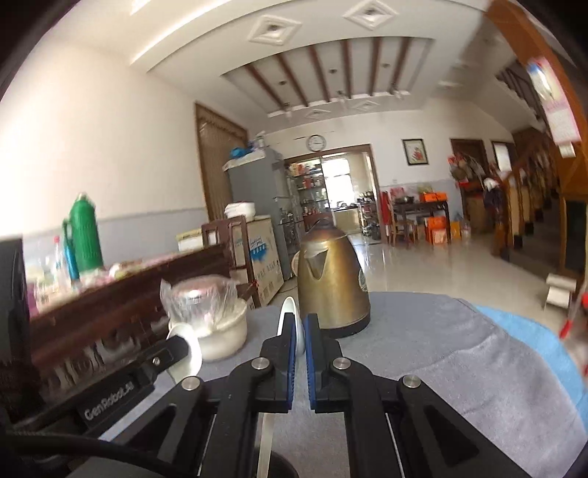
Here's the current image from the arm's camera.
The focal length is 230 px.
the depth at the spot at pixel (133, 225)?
137.8cm
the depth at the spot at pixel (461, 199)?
359.6cm
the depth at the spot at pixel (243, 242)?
158.1cm
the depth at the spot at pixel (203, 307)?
39.0cm
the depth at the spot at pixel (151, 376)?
10.8cm
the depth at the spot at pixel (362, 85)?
268.2cm
